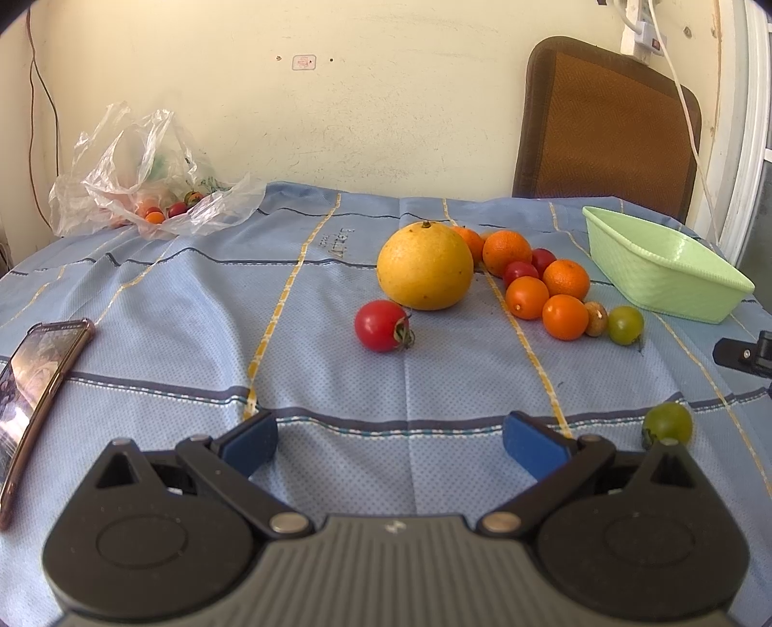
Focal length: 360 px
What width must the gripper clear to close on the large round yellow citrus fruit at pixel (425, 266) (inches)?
The real width of the large round yellow citrus fruit at pixel (425, 266) is roughly 2.4 in.

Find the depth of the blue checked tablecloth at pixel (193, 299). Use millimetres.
The blue checked tablecloth at pixel (193, 299) has a depth from the camera of 227 mm.

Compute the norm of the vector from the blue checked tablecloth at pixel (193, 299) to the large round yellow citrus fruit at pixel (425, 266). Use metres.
The segment joining the blue checked tablecloth at pixel (193, 299) and the large round yellow citrus fruit at pixel (425, 266) has a length of 0.163 m.

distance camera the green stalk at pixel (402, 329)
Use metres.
The z-distance from the camera to the green stalk at pixel (402, 329) is 0.186 m.

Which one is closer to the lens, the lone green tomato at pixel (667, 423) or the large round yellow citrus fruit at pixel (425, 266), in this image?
The nearer to the camera, of the lone green tomato at pixel (667, 423) and the large round yellow citrus fruit at pixel (425, 266), is the lone green tomato.

